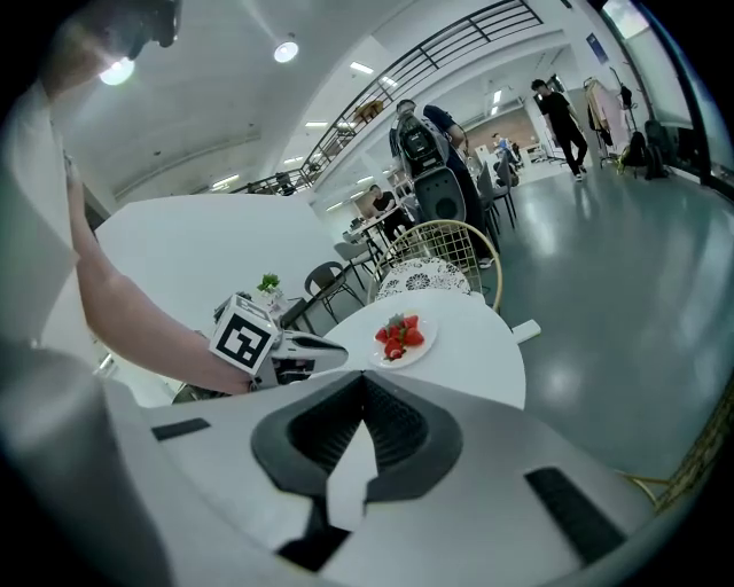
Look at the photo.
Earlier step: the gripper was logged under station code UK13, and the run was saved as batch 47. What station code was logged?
UK13
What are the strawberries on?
The strawberries are on a white plate.
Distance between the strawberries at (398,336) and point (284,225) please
3.62 m.
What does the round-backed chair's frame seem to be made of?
It seems to be made of gold-coloured metal.
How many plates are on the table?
One plate.
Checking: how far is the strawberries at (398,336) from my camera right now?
0.32 m.
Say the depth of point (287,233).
3.19 m.
